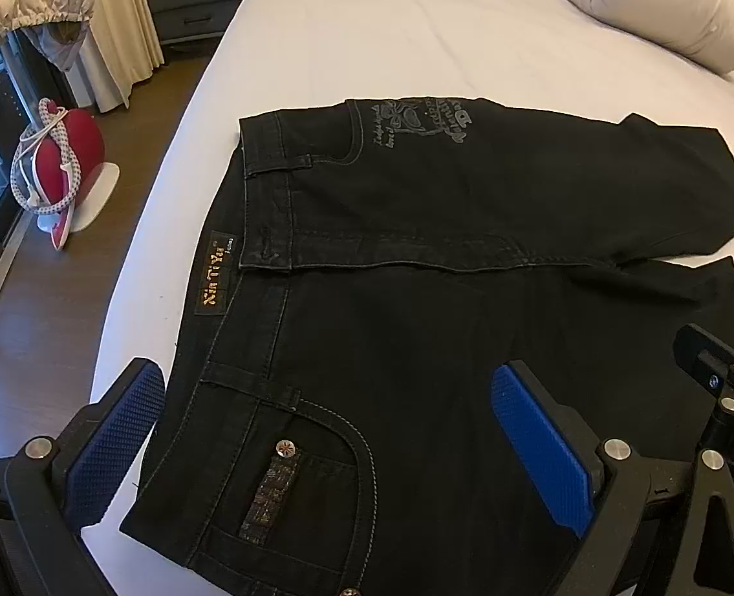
How far into the scene is the surface at (528,96), counting from the camera?

Around 41.0 cm

If I'm looking through this camera, how far away is the surface at (573,459)?

Around 7.2 cm

how far away is the surface at (547,177) from the surface at (603,195)

Around 6.0 cm

depth of the surface at (575,277)

Around 26.0 cm

Camera-to-surface at (205,295) range?

Around 26.2 cm

Distance from the surface at (575,277) to the surface at (573,459)?

Around 22.2 cm

Give the depth of the surface at (559,140) relative to the camera.

Around 34.9 cm

Between the surface at (559,140) and the surface at (528,96), what's the distance?

Around 10.3 cm

